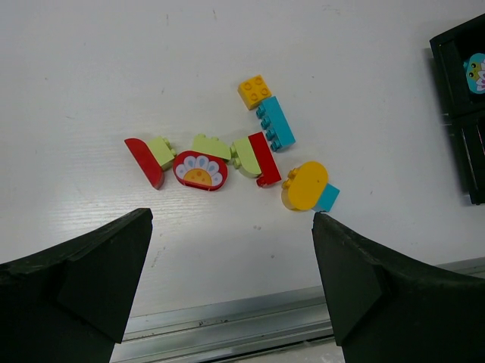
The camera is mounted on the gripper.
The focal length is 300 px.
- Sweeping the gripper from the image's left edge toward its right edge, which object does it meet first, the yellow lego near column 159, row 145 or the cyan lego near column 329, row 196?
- The yellow lego
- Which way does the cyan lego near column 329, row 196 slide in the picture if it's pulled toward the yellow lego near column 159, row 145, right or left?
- Left
